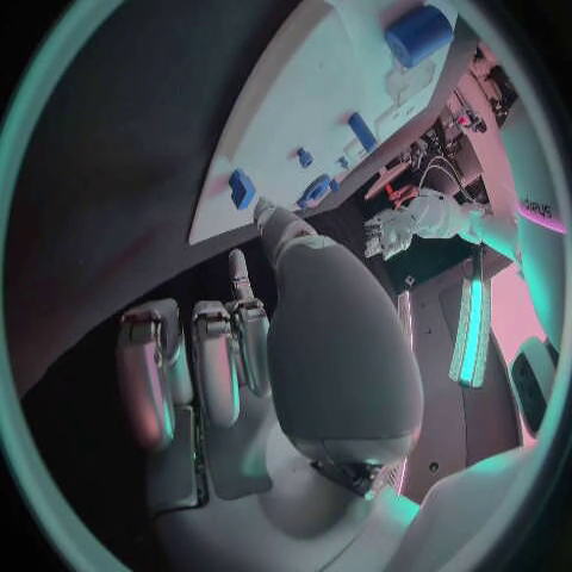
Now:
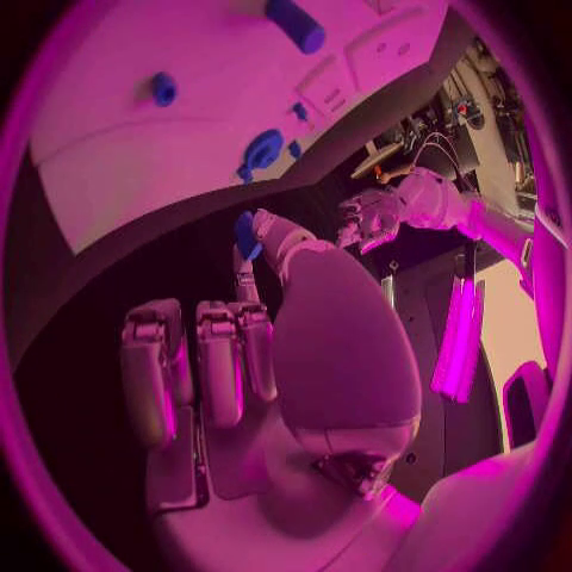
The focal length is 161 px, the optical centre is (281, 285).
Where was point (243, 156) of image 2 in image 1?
[304, 192]
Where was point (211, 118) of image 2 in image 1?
[300, 169]
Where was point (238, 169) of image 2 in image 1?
[298, 201]
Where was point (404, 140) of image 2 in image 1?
[412, 158]
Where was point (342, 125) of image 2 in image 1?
[364, 163]
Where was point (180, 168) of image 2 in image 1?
[272, 197]
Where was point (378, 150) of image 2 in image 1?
[388, 171]
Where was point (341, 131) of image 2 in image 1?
[363, 167]
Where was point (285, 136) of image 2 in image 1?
[329, 177]
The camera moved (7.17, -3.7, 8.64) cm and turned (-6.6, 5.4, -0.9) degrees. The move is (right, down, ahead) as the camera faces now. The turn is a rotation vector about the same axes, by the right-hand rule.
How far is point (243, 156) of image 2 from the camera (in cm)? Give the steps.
Match in image 1: (304, 192)
Lens distortion: too large to triangulate
Depth by eye ≈ 19.3 cm
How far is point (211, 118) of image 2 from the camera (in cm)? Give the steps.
Match in image 1: (300, 169)
Lens distortion: too large to triangulate
Depth by eye ≈ 10.3 cm
